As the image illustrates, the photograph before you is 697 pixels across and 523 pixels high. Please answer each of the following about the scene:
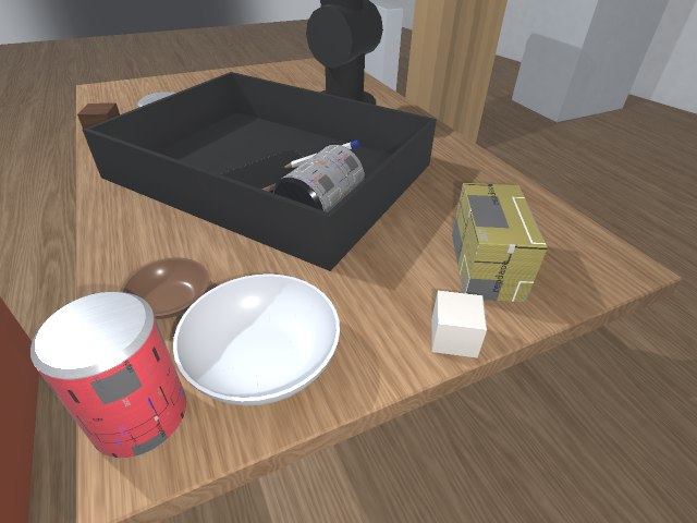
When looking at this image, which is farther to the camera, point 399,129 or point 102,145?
point 399,129

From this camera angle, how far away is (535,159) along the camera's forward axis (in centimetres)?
234.2

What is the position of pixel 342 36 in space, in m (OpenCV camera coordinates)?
(-0.010, -0.359, 0.696)

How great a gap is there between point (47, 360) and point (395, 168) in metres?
0.43

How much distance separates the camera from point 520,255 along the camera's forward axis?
16.72 inches

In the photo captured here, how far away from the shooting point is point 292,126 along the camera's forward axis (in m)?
0.79

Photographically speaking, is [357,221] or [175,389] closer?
[175,389]

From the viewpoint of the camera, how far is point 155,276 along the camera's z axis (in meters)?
0.47

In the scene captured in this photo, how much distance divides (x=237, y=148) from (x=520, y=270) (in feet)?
1.62

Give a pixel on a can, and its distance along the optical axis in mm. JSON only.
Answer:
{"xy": [322, 179], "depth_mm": 516}

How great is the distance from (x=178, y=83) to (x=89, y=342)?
84.4 cm

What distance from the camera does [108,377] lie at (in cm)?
27.0

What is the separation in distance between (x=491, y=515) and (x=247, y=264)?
0.88 m

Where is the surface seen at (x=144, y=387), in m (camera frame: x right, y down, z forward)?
(-0.138, 0.085, 0.295)

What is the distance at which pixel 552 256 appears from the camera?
1.725 ft

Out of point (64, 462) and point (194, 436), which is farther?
point (64, 462)

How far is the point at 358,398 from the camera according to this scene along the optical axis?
37.4 centimetres

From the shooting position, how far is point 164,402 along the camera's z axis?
0.32m

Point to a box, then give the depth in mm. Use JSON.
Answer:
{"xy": [497, 242], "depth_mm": 420}

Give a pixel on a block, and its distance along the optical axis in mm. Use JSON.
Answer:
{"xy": [457, 324], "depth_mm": 384}
